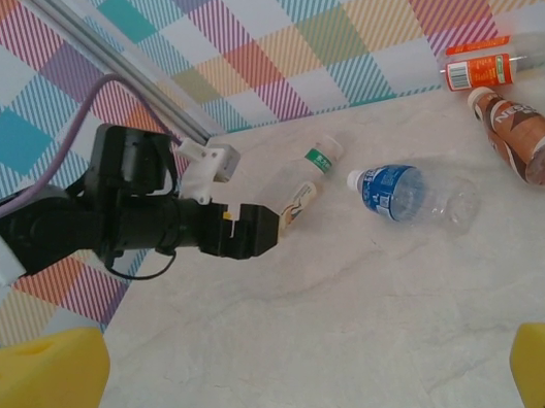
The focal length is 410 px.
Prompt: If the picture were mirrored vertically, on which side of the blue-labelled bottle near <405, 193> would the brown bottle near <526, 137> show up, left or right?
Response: Right

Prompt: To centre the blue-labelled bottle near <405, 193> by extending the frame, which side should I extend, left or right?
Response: Right

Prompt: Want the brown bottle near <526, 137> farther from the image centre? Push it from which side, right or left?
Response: Left

